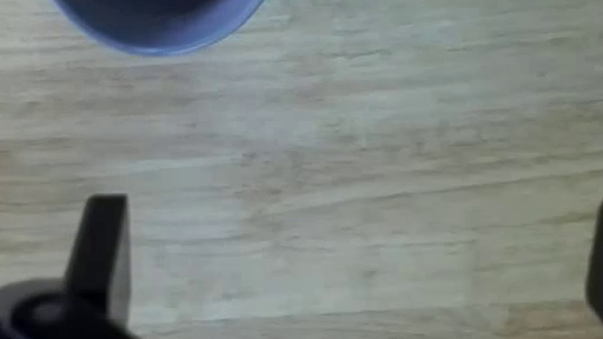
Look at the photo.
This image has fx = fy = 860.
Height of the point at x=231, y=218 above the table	0.000 meters
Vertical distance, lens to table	0.413 meters
